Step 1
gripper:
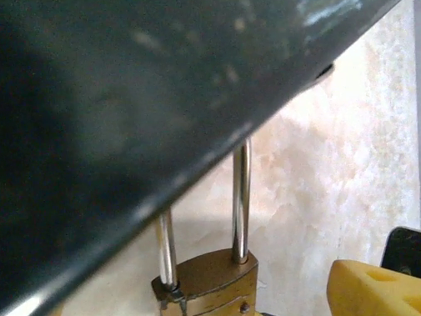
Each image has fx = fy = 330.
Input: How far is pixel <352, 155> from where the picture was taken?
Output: 11.8 inches
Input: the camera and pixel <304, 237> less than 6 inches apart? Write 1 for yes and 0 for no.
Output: 0
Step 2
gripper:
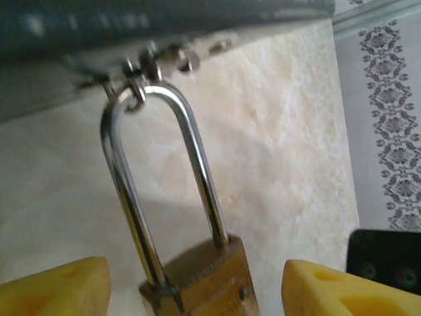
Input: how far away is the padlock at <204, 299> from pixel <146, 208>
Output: 2.6 inches
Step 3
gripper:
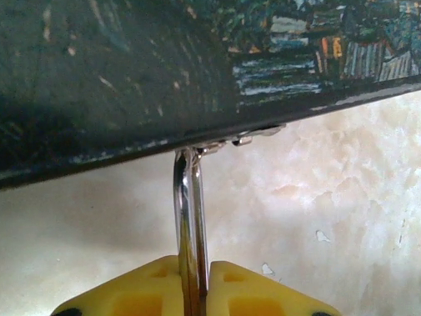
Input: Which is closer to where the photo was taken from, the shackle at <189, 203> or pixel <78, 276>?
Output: the shackle at <189, 203>
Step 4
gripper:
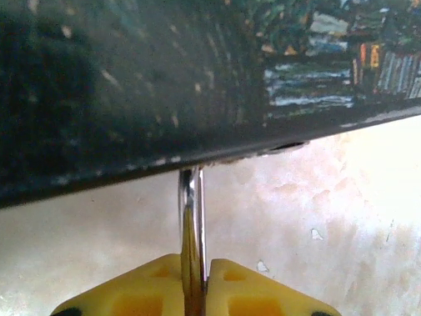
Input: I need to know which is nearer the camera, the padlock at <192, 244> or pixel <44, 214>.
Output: the padlock at <192, 244>
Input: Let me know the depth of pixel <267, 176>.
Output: 7.2 inches
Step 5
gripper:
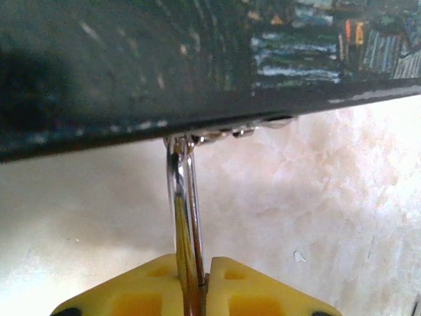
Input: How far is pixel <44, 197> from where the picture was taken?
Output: 4.3 inches
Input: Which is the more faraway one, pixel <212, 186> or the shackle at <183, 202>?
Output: pixel <212, 186>
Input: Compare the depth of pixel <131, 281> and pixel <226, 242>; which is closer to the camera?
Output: pixel <131, 281>
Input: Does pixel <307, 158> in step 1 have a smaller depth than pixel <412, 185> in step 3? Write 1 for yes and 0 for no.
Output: 1
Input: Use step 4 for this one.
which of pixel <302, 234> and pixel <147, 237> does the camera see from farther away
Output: pixel <302, 234>
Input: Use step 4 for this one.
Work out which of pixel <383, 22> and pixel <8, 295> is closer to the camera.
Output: pixel <383, 22>
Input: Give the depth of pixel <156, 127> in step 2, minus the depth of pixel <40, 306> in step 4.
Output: 2.1 inches
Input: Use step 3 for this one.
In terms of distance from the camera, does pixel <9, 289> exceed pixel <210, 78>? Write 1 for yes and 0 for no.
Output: 1
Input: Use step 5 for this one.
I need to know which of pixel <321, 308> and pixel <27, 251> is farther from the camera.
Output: pixel <27, 251>
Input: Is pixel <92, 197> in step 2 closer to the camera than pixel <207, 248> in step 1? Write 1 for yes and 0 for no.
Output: 1
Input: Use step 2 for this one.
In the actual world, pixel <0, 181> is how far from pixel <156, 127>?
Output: 3.1 inches
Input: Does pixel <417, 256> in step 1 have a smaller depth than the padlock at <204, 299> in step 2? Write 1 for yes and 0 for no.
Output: 0
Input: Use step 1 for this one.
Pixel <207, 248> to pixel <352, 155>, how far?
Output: 7.9 inches
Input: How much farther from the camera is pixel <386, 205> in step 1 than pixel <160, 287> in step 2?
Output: 11.2 inches
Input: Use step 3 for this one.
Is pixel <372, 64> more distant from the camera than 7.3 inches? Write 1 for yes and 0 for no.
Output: 0
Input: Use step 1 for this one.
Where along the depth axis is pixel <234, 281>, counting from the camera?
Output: 3.9 inches
